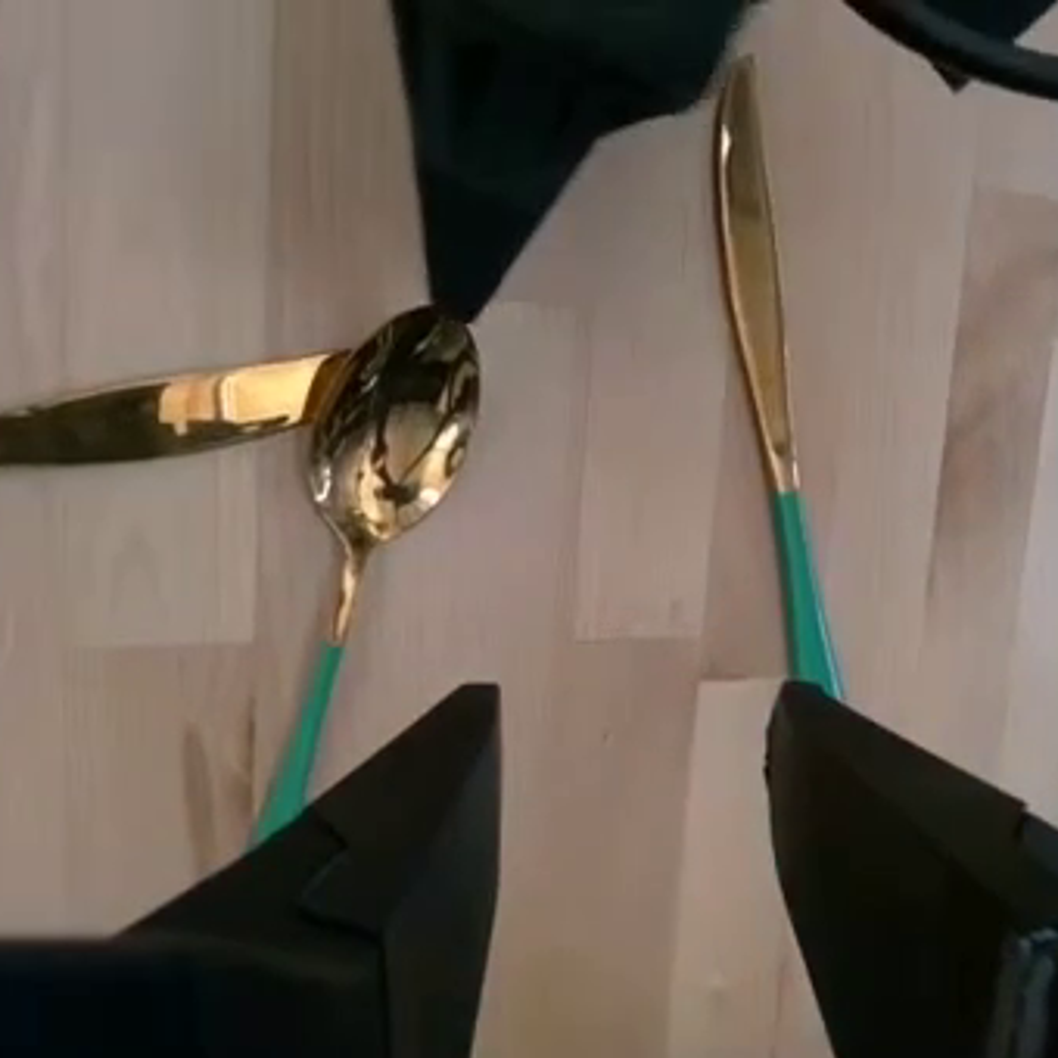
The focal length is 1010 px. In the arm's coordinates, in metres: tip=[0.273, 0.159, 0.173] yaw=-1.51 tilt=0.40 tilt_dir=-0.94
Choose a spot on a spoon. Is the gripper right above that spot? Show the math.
Spoon: pixel (387, 434)
Where the gripper would land: (367, 533)
Offset right in the picture ~ 0.006 m
Offset up in the picture ~ 0.027 m
Picture right, in the arm's axes = (cos(yaw), sin(yaw)) = (cos(-1.51), sin(-1.51)) = (0.061, -0.998)
Picture up, in the arm's axes = (-sin(yaw), cos(yaw)) = (0.998, 0.061)
Move = offset right * picture right + offset up * picture up = 0.006 * (0.061, -0.998) + 0.027 * (0.998, 0.061) = (0.027, -0.004) m
Goal = tip + move = (0.273, 0.159) + (0.027, -0.004) = (0.300, 0.155) m
Length of the move = sqrt(0.027**2 + (-0.004)**2) = 0.027 m
Lined up (within 0.02 m)? 0.027 >= 0.02, so no
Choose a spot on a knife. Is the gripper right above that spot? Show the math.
Knife: pixel (88, 421)
Where the gripper would land: (367, 533)
Offset right in the picture ~ -0.069 m
Offset up in the picture ~ 0.030 m
Picture right, in the arm's axes = (cos(yaw), sin(yaw)) = (cos(-1.51), sin(-1.51)) = (0.061, -0.998)
Picture up, in the arm's axes = (-sin(yaw), cos(yaw)) = (0.998, 0.061)
Move = offset right * picture right + offset up * picture up = -0.069 * (0.061, -0.998) + 0.030 * (0.998, 0.061) = (0.026, 0.071) m
Goal = tip + move = (0.273, 0.159) + (0.026, 0.071) = (0.299, 0.230) m
Length of the move = sqrt(0.026**2 + 0.071**2) = 0.076 m
Lined up (within 0.02 m)? 0.076 >= 0.02, so no
